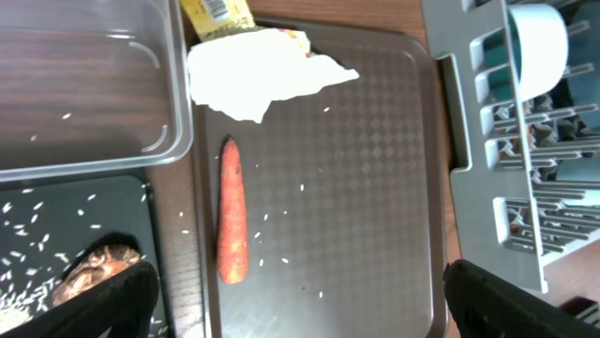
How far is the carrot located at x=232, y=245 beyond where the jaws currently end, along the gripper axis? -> Around 15.2 centimeters forward.
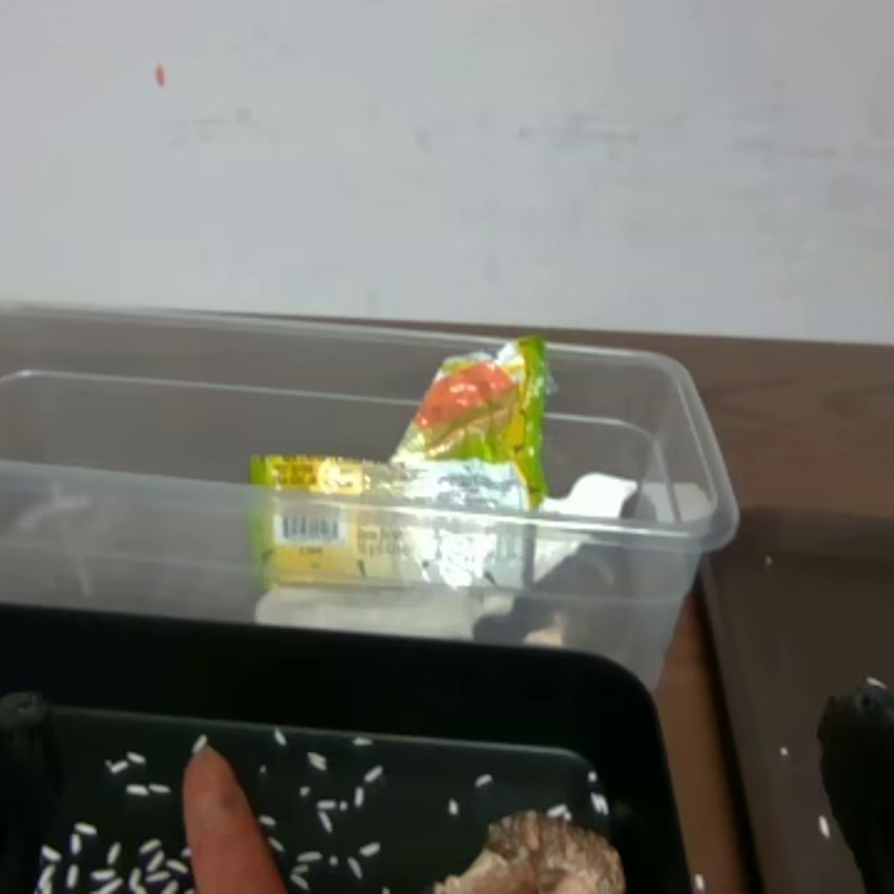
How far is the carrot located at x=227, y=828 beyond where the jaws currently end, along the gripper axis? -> Around 9.2 centimeters forward.
